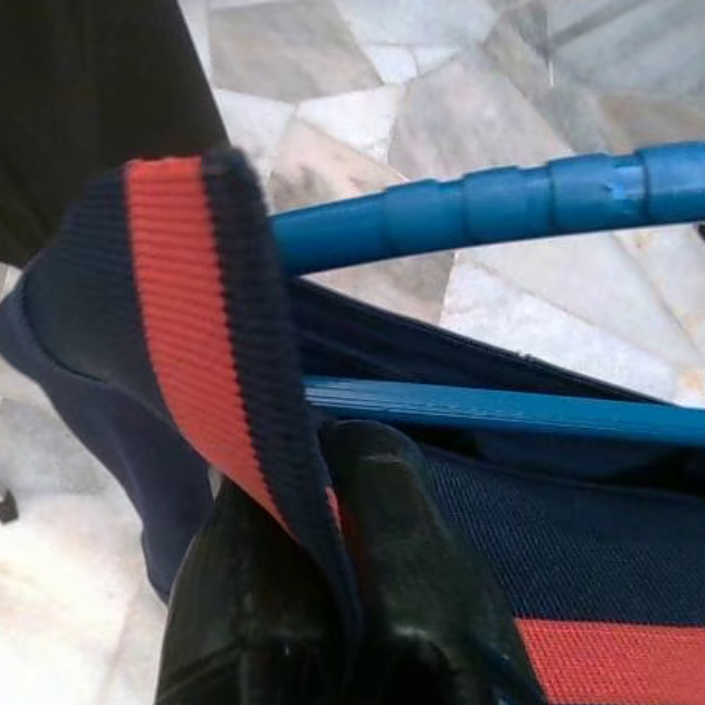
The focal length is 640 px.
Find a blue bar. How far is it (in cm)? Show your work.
Position in the image: (693, 182)
Edges: (507, 168), (516, 239)
Size in pixels = sqrt((516 - 507)^2 + (239 - 168)^2) = 72 px
Physical size: about 1.1 cm
Distance from the camera = focal length * physical size / size in pixels = 640 * 1.1 / 72 = 9.8 cm
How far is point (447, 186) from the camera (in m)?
0.102
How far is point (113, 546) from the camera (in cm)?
81.0
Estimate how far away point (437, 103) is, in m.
1.091
